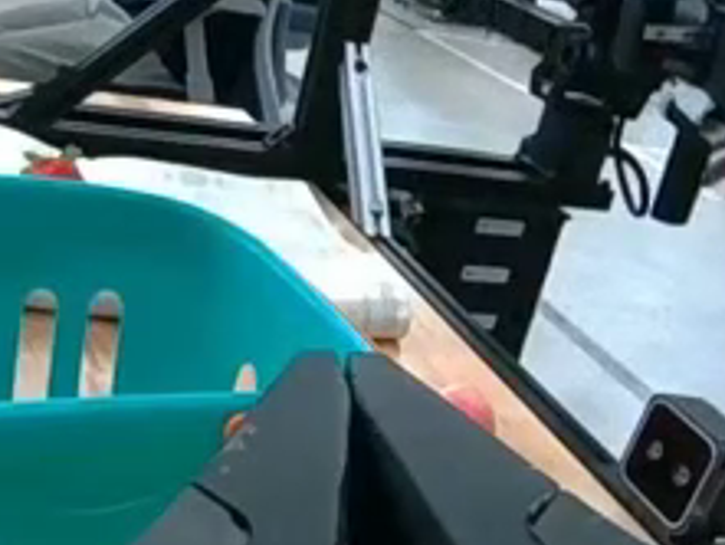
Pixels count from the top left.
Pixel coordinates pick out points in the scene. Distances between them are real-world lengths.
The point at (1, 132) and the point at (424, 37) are 407.4 cm apart.
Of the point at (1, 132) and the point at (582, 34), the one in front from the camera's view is the point at (1, 132).
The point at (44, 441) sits 26.1 cm from the camera.
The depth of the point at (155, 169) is 69.7 cm.
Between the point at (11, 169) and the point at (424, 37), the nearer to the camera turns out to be the point at (11, 169).
